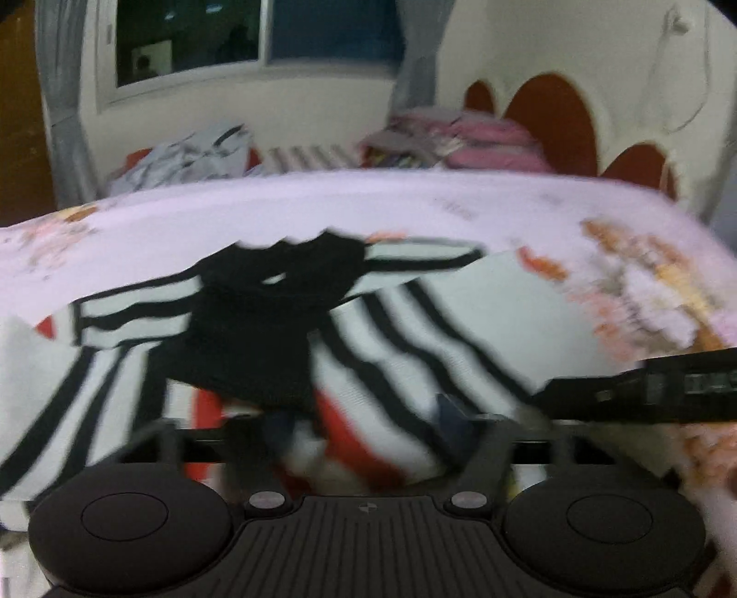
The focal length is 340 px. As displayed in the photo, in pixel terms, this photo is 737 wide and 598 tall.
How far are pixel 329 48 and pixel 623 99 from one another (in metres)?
1.409

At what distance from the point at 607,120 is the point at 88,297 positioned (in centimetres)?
150.0

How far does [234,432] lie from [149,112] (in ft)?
6.013

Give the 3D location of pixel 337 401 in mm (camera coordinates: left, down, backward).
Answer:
(17, 44, -182)

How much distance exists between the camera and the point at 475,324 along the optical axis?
9.47 inches

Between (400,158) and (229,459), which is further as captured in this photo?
(400,158)

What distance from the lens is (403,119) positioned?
1185mm

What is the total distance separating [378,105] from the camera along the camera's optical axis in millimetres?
1600

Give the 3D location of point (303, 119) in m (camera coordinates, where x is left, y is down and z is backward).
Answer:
(0.328, -1.014, -1.519)

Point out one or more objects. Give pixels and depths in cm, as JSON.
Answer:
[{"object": "black cuff", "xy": [248, 354], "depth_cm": 20.0}, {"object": "flowered bedsheet", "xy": [276, 215], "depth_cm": 35.4}, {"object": "red headboard", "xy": [552, 120], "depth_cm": 112.4}, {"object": "white sweater", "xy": [414, 331], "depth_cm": 23.2}]

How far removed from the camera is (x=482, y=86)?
1.480 meters

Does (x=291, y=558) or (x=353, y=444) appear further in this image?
(x=353, y=444)

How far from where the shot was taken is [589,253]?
1.230ft

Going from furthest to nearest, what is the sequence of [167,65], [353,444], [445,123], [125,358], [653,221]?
[167,65]
[445,123]
[653,221]
[125,358]
[353,444]

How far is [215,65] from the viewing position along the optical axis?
1.230 meters

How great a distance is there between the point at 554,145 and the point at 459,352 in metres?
1.406

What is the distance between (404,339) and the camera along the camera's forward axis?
0.742 ft

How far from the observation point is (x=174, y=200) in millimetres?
373
